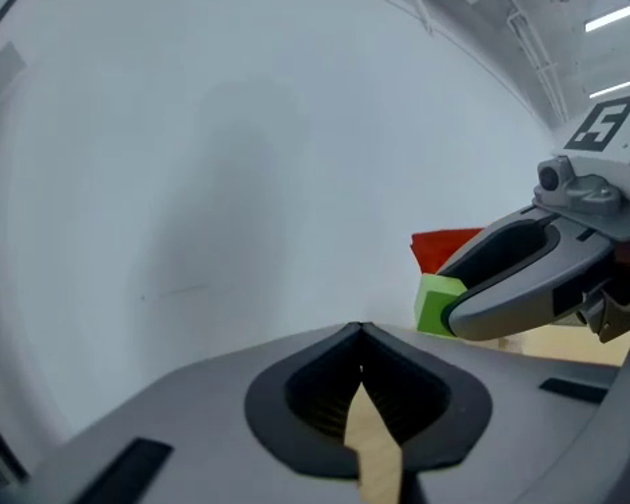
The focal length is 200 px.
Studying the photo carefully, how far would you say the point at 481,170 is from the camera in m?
0.705

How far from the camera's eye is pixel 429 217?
565mm

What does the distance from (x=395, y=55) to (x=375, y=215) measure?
0.678 meters

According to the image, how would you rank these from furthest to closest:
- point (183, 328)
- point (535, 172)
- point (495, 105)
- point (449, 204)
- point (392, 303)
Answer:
point (535, 172) → point (495, 105) → point (449, 204) → point (392, 303) → point (183, 328)

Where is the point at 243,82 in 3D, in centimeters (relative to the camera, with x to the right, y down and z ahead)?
(-18.5, -37.8, 37.6)

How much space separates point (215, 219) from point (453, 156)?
82.9cm

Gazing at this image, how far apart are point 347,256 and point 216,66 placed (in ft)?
1.798

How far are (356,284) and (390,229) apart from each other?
17.3cm

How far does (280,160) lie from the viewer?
0.412 metres

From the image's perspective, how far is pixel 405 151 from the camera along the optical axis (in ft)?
1.748

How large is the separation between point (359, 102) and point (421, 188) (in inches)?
12.81

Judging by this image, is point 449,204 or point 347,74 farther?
point 449,204

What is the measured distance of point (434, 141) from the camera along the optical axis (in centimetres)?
58.4

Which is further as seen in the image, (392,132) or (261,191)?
(392,132)

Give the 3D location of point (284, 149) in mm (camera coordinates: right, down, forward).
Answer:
(-74, -219, 414)

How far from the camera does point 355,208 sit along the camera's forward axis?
47.2 cm

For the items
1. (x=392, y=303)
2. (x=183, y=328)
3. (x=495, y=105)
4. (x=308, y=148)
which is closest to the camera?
(x=183, y=328)

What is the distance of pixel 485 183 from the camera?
2.345 feet

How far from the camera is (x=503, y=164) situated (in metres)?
0.815

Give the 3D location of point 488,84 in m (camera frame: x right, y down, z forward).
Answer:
(1.233, -1.235, 0.837)

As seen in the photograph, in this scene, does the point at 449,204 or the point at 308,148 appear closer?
the point at 308,148

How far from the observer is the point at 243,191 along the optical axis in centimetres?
39.1

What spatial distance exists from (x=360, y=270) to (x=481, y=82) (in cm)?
158.0
